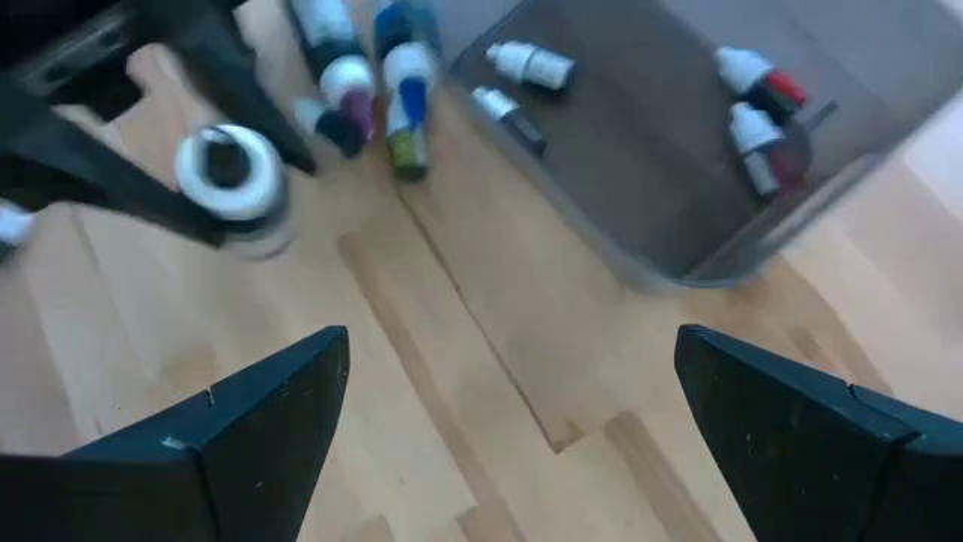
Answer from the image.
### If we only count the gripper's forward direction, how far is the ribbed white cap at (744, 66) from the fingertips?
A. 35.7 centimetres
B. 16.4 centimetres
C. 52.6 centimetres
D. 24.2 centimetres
B. 16.4 centimetres

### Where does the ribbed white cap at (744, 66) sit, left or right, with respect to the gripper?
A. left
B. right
B. right

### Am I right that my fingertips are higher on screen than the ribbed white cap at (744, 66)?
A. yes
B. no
B. no

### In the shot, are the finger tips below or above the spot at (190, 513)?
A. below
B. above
B. above

